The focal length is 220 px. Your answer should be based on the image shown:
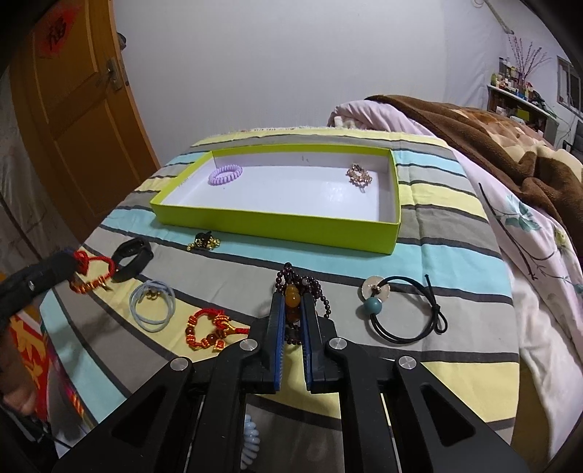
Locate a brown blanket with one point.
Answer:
[473, 124]

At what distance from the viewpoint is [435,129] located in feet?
1.457

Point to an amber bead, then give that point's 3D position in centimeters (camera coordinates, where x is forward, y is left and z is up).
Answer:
(292,296), at (12.0, -0.1, -2.8)

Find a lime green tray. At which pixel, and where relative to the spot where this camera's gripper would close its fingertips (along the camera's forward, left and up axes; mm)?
[277, 226], offset (63, 12, 52)

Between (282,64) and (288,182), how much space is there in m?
1.165

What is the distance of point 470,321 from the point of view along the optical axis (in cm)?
11.7

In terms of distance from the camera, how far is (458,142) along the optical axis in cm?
41.3

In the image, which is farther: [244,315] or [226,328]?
[244,315]

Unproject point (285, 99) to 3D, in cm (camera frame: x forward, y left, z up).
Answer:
(112.4, 2.9, 85.4)

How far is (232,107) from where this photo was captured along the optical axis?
43.54 inches

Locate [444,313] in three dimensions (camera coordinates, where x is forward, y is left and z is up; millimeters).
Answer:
(128, -111, -50)

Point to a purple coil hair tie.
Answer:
(225, 174)

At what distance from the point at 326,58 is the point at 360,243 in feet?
4.418

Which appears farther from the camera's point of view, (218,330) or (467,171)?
(467,171)

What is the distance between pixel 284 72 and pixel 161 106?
75.0cm

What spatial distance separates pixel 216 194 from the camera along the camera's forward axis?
0.932 feet

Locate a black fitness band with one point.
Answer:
[131,256]

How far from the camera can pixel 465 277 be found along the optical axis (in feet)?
0.465

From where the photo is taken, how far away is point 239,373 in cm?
6.4

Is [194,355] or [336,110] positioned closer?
[194,355]

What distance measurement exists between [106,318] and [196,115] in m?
1.308

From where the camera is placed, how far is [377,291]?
0.148 metres
